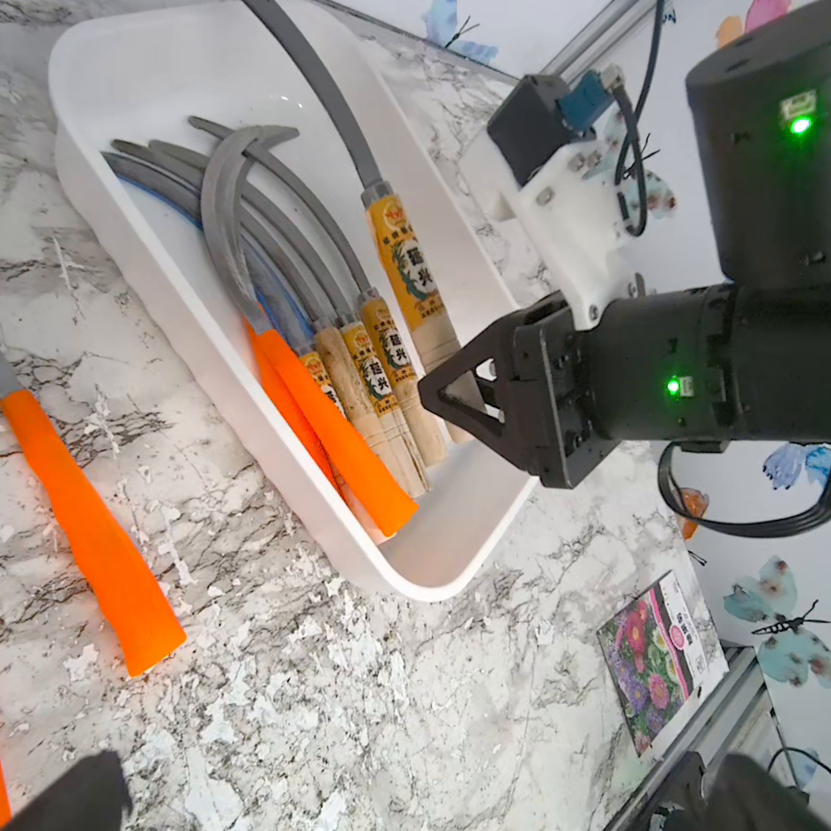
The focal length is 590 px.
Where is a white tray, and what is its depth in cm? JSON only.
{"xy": [146, 68], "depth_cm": 35.9}
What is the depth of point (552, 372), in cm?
22.7
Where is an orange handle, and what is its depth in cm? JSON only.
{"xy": [111, 563], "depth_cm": 29.6}
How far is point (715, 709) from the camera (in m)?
0.66
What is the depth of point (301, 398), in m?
0.37
